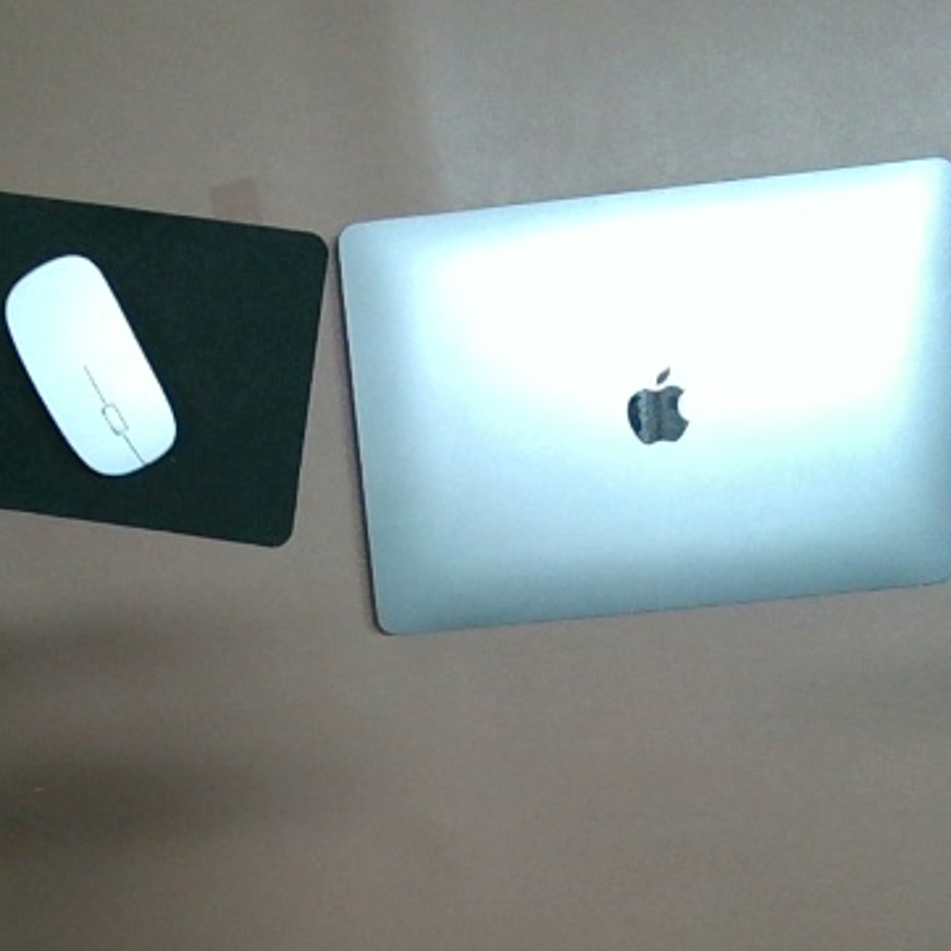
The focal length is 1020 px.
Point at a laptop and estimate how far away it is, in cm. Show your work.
Position in the image: (642, 398)
Endpoints: (644, 192), (686, 605)
Span in the image = sqrt((686 - 644)^2 + (605 - 192)^2) = 415 px
Real span: about 21.0 cm
Depth = focal length * real span / span in the image = 1020 * 21.0 / 415 = 51.6 cm
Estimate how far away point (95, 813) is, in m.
0.576
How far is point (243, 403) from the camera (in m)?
0.530
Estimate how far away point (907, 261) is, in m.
0.503
